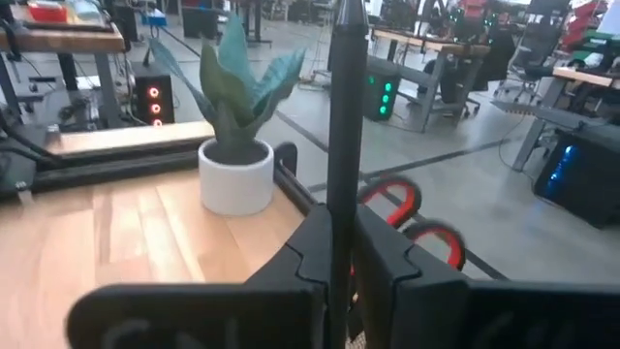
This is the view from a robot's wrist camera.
Q1. Determine the distance from the thin black pen @ x=345, y=115 to the surface at x=410, y=65. Use feet. Just the number.
A1. 12.5

Q2. how much behind the thin black pen @ x=345, y=115 is the surface at x=100, y=264
Use feet. Just the number.
A2. 0.8

Q3. Using depth, how far is the surface at x=100, y=264 from the surface at x=568, y=105 in feet? Just the number.
A3. 11.1

Q4. Can you estimate how far the surface at x=353, y=161 is from the surface at x=170, y=277 in feet? Just the number.
A4. 1.0

